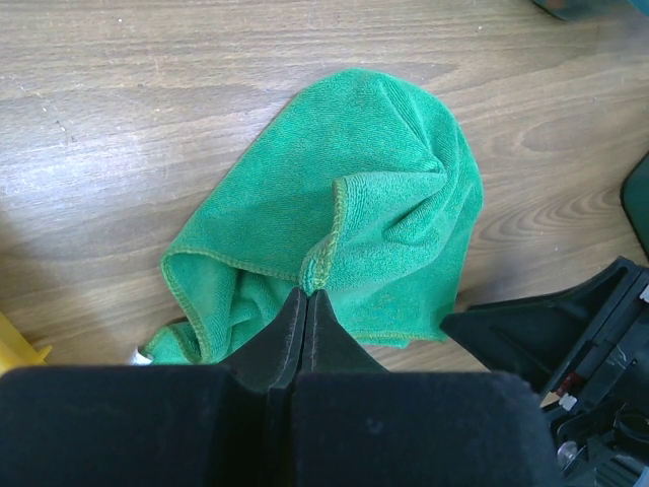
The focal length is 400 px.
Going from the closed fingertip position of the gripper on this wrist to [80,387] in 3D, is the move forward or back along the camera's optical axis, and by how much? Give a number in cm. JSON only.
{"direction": "back", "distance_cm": 11.7}

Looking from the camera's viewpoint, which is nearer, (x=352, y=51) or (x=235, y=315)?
(x=235, y=315)

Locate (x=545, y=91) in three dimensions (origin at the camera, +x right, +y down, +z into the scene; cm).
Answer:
(18.7, -13.4, 33.7)

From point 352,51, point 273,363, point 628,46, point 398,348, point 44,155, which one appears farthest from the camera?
point 628,46

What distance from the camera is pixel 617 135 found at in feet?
1.229

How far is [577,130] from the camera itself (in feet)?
1.168

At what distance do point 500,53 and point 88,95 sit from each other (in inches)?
11.75

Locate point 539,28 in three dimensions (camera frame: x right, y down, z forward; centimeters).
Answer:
(17.7, -18.3, 32.7)

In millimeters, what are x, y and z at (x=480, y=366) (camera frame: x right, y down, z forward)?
(136, 105, 350)

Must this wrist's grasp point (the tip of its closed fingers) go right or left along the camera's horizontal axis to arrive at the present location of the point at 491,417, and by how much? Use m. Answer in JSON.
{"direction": "right", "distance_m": 0.019}

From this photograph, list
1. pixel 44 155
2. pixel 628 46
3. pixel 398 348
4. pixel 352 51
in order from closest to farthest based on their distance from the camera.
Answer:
1. pixel 44 155
2. pixel 352 51
3. pixel 398 348
4. pixel 628 46

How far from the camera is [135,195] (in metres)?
0.237

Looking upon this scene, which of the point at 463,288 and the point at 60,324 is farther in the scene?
the point at 463,288

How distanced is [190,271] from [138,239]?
0.039 meters

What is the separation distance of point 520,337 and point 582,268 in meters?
0.182

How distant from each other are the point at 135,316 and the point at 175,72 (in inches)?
5.93

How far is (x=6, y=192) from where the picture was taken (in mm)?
215

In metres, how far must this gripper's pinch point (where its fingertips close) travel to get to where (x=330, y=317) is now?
0.038

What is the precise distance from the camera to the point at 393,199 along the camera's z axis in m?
0.230

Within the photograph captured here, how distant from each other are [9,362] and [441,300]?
26.4cm

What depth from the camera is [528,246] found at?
0.353 meters

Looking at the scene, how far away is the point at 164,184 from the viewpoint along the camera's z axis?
24.2cm

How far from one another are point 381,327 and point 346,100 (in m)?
0.158

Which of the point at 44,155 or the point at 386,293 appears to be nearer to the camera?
the point at 44,155

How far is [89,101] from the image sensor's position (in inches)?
8.76

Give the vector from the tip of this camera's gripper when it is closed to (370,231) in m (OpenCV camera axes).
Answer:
(0.032, -0.028, 0.083)

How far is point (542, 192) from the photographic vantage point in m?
0.351
